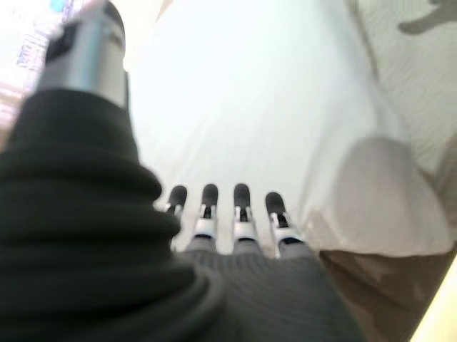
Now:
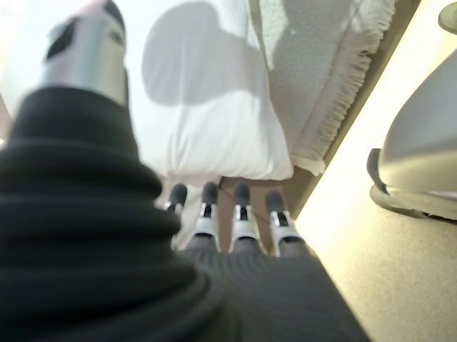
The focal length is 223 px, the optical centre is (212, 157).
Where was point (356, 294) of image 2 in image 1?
out of view
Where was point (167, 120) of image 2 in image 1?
[294, 187]
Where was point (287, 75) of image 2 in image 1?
[424, 125]
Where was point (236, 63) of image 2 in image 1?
[373, 122]
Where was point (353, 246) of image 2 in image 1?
out of view
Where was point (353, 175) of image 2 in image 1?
out of view
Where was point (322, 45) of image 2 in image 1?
out of view
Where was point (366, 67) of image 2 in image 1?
out of view
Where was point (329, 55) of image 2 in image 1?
out of view
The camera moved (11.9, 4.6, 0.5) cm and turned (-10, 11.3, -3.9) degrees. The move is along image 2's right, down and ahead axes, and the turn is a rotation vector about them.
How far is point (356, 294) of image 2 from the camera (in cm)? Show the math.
In image 1: out of view, so can't triangulate
Estimated depth ≈ 49.6 cm
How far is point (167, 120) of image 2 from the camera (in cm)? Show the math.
In image 1: (294, 187)
Lens distortion: small
With the camera's turn undone = (294, 187) rotated by (10, -11.3, 3.9) degrees = (246, 151)
Disparity in x = 246 − 167 = 79 px
Pixels from centre = 246 − 212 = 34 px
Depth = (focal length × move right − pixels from centre × move ahead) ÷ disparity = (223 × 11.9 − 34 × 0.5) ÷ 79 = (2653.7 − 17) ÷ 79 = 2636.7 ÷ 79 = 33.4 cm
